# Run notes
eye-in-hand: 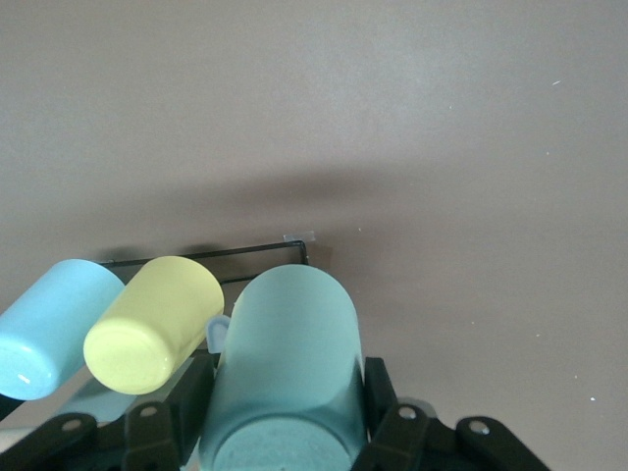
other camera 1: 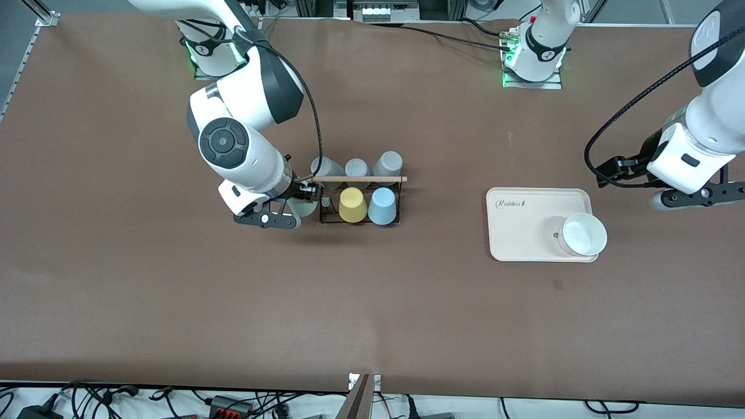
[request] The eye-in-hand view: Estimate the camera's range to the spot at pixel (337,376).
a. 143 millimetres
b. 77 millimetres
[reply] a
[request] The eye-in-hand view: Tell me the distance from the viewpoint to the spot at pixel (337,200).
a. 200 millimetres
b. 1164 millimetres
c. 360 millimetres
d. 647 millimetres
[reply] c
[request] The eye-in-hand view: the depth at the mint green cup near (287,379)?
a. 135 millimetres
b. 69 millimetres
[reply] a
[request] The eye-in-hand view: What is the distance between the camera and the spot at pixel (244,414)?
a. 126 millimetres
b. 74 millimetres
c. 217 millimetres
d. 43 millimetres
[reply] a
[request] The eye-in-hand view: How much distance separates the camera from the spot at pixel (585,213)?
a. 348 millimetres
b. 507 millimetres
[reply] a
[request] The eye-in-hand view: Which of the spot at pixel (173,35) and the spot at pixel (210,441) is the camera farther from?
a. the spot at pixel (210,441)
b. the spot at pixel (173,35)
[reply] b
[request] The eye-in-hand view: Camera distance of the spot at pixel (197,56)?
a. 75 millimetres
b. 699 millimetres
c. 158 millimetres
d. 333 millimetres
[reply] d
